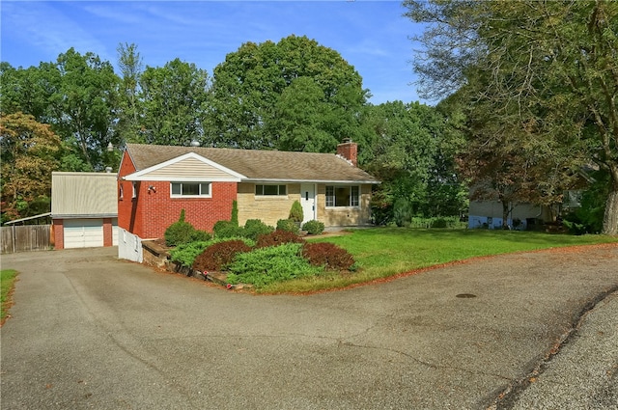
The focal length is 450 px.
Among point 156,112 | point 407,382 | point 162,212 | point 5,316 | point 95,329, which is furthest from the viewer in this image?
point 156,112

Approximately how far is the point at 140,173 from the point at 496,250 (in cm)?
1503

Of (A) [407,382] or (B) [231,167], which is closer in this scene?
(A) [407,382]

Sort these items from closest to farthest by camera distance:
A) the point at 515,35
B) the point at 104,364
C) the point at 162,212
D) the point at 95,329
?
the point at 104,364 → the point at 95,329 → the point at 515,35 → the point at 162,212

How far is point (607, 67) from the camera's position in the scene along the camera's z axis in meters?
14.3

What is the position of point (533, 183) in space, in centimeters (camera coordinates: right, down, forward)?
(1096, -104, 2175)

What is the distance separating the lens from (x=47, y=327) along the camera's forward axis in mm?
7914

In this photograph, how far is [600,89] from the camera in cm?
1559

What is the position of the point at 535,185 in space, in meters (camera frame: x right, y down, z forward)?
(11.21, -0.96, 22.06)

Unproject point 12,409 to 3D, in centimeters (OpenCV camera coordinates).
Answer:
(-298, 205, 446)

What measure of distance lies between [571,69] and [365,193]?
565 inches

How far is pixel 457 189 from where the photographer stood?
118ft

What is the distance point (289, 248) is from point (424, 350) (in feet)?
22.3

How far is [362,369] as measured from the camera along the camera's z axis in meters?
4.99

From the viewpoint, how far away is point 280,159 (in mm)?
28047

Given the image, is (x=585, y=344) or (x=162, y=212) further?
(x=162, y=212)

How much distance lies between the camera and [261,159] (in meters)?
27.4

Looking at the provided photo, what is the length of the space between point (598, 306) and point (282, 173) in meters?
19.6

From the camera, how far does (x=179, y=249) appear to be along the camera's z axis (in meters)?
15.6

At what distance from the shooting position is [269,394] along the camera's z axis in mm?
4500

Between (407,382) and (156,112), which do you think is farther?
(156,112)

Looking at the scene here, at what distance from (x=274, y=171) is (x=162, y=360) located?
20225 millimetres

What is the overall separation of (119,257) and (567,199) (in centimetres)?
2562
